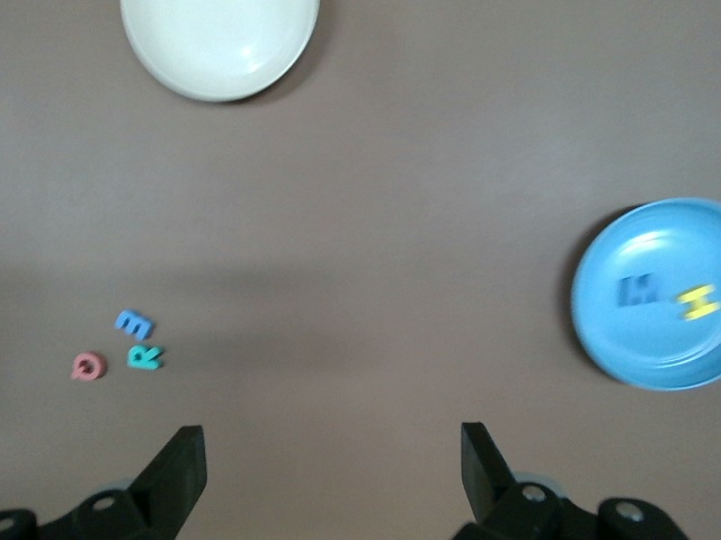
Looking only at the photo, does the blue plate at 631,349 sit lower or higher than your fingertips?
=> Higher
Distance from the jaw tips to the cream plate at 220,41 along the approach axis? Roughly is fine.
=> 32 centimetres
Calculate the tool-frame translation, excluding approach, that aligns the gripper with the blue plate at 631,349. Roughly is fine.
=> 30 centimetres to the right, then 6 centimetres down
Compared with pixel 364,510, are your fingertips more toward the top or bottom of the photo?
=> Top
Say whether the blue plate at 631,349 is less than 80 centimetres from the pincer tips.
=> Yes
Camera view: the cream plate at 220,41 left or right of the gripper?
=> Left
